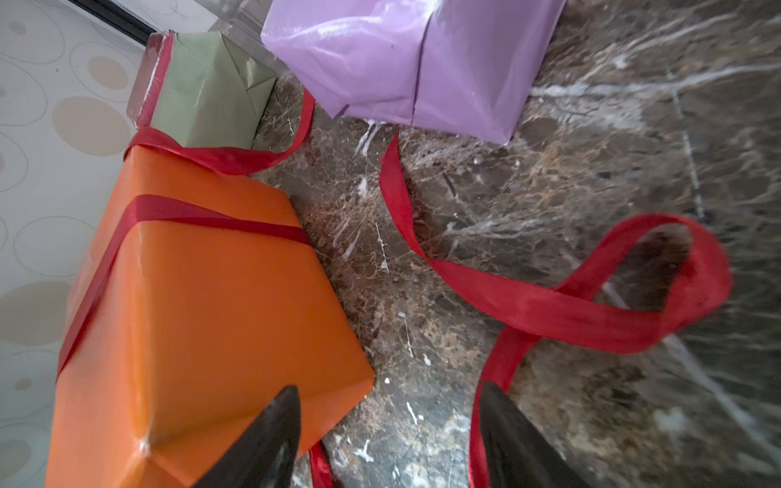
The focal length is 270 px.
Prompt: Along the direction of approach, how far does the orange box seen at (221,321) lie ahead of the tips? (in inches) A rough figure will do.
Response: About 1 inch along the axis.

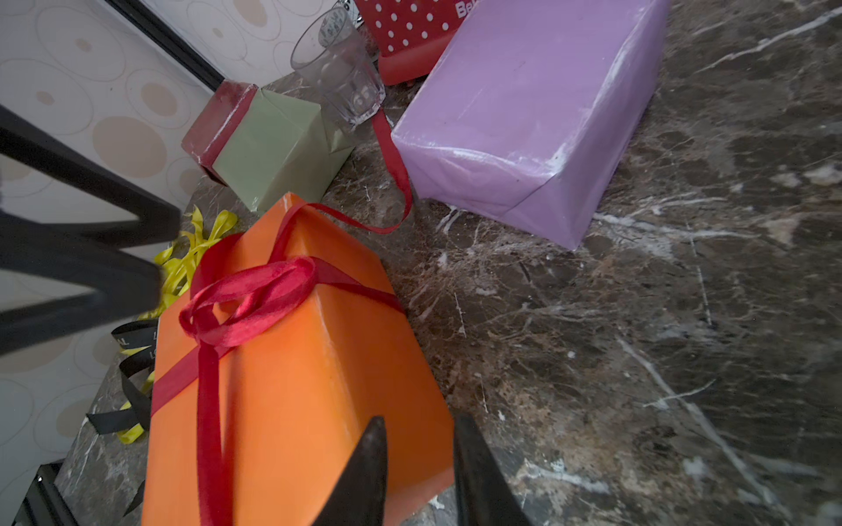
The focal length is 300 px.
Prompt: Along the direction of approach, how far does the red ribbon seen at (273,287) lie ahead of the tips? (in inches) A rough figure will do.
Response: About 3 inches along the axis.

